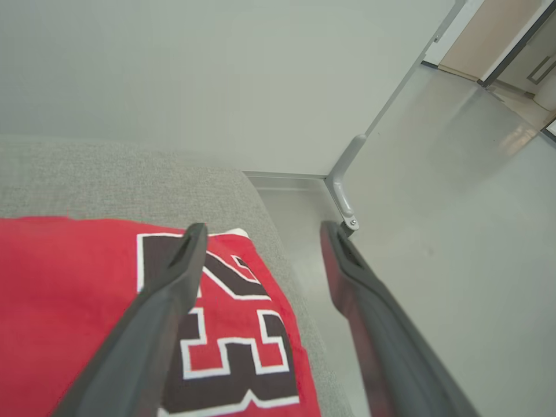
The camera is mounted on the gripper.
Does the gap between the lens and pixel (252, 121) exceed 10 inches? Yes.
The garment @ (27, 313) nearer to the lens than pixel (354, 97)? Yes.
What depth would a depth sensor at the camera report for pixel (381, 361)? 2.5 inches.
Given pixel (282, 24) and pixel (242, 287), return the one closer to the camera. Pixel (242, 287).
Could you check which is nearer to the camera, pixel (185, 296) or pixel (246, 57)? Pixel (185, 296).
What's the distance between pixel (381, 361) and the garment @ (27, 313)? 5.4 inches.
